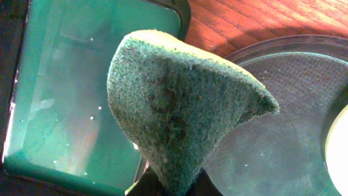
Tell me which of the spot at pixel (165, 160) and the spot at pixel (122, 22) is more distant from the lens. Format: JSON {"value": "spot at pixel (122, 22)"}
Give me the direct distance from the sponge near (179, 109) to the spot at pixel (122, 22). I need it in cm. Format: JSON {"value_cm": 17.4}
If you stretched a string from the spot at pixel (165, 160) straight to the spot at pixel (76, 53), how long would it be (cm)? Format: JSON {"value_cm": 19.5}
Is the spot at pixel (248, 10) less than 10 centimeters away from where the picture was taken? Format: JSON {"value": false}
Compute the depth of the spot at pixel (332, 78) in camera coordinates. I need it in cm. Format: JSON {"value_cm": 20.7}
distance camera the sponge near (179, 109)
I need it in cm. Format: JSON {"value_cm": 6.7}
Let me know the depth of the spot at pixel (295, 102). I need it in cm. Format: JSON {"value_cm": 21.4}
